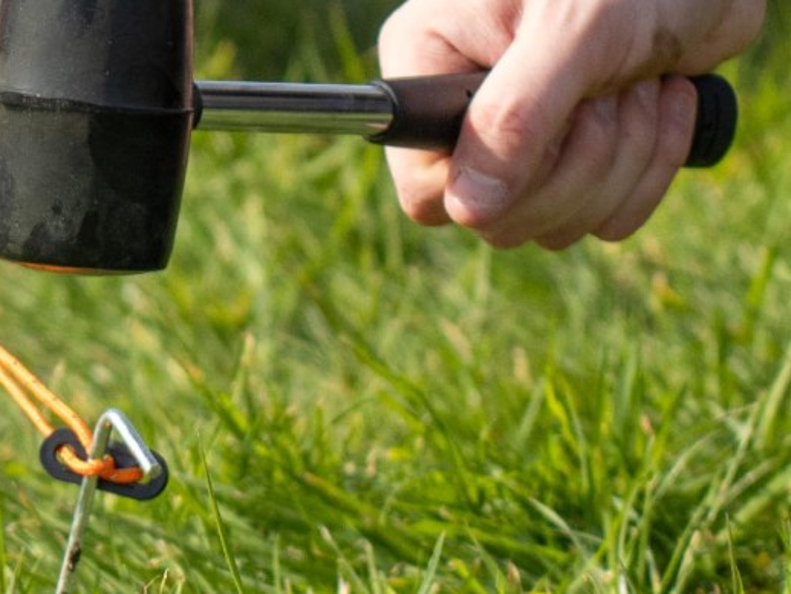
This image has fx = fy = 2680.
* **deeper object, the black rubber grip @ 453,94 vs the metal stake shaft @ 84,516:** black rubber grip
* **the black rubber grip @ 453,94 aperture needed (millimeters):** 28
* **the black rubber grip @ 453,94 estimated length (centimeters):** 11.3
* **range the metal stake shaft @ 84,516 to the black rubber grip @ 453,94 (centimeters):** 21.4
